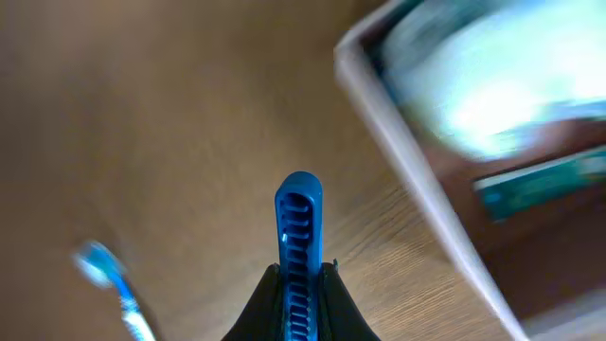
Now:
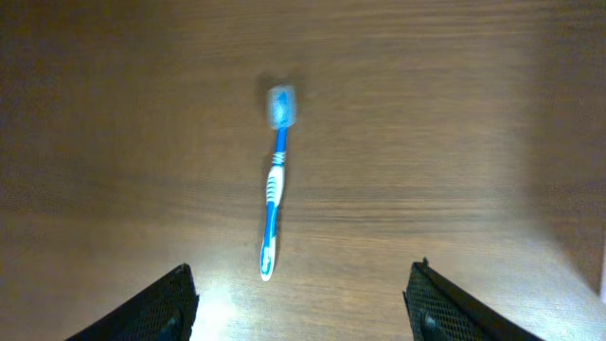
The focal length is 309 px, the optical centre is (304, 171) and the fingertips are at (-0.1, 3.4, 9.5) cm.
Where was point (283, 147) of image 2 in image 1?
[129, 294]
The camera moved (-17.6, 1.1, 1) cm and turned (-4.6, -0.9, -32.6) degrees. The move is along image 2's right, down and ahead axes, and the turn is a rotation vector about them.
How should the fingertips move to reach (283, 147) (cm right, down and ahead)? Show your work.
Same point in image 1: (129, 294)
Lens distortion: small
With the camera's turn undone = (129, 294) rotated by (4.6, 0.9, 32.6) degrees = (107, 158)
Disparity in x = 107 − 283 = -176 px
Pixels from centre = 107 − 304 = -197 px
Depth = (focal length × move right − pixels from centre × move ahead) / disparity = (309 × (-17.6) − (-197) × 1) / (-176) = (-5438.4 − (-197)) / (-176) = -5241.4 / (-176) = 29.8 cm
Right of the camera = (x − centre x) × depth / focal length = (283 − 304) × 29.8 / 309 = -2.0 cm
Down from the camera = (y − centre y) × depth / focal length = (147 − 171) × 29.8 / 309 = -2.3 cm
From the fingertips = (right, down, depth) − fingertips = (-2.0, -2.3, 29.8) − (-0.1, 3.4, 9.5) = (-1.9, -5.7, 20.3) cm
Would closing now pinch that exact spot? no
